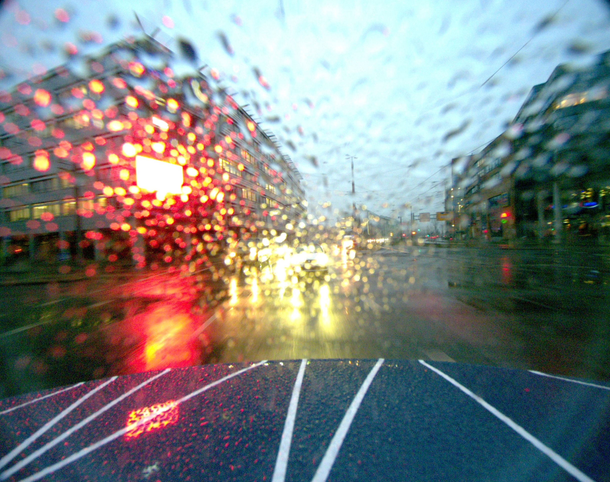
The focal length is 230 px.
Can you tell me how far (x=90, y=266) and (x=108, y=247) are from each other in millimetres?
12238

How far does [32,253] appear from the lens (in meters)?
33.5

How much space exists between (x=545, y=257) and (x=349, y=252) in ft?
44.8

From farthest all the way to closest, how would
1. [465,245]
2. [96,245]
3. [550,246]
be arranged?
[465,245], [96,245], [550,246]

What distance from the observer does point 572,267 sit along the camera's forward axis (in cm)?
952

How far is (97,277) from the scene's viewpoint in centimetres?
1277

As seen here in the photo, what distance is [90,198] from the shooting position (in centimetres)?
2655

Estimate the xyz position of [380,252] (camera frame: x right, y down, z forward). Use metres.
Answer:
(7.87, 1.23, 23.96)

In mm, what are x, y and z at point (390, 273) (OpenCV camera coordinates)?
(3885, 1487, 10330)

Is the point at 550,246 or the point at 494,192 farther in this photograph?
the point at 494,192

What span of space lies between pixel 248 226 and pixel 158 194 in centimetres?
1426

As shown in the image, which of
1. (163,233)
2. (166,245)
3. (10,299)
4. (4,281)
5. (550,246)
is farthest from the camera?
(166,245)

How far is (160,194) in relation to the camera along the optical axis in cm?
2591

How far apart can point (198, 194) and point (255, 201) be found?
12.8 metres

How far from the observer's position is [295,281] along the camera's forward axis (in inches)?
382

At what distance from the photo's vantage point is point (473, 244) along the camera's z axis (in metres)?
29.5

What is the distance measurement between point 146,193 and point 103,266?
839cm

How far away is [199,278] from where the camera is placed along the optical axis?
11.5 meters

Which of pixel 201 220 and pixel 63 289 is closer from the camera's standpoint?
pixel 63 289

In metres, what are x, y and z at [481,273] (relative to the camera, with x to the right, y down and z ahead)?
(7.11, 1.31, 9.17)

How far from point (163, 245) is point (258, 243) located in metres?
22.4

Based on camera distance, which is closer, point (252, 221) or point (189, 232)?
point (189, 232)

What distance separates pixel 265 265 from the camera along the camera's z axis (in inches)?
620
